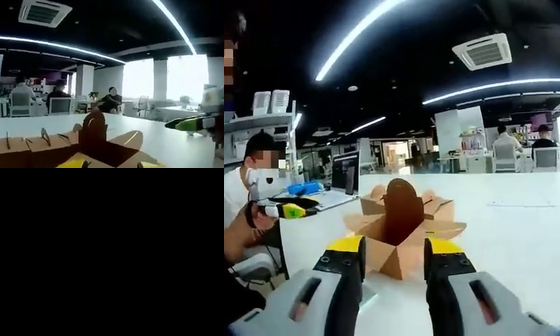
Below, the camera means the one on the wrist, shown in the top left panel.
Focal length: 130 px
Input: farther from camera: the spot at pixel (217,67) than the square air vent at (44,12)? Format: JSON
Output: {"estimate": true}
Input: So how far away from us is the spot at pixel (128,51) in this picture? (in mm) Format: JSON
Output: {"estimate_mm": 4583}
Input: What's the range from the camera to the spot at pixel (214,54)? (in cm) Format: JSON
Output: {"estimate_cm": 316.2}
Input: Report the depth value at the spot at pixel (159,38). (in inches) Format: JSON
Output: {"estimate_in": 141.0}
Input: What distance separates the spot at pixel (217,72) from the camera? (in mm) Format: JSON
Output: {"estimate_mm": 3133}
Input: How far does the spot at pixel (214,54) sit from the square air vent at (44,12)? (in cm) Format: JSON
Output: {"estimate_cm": 452.7}
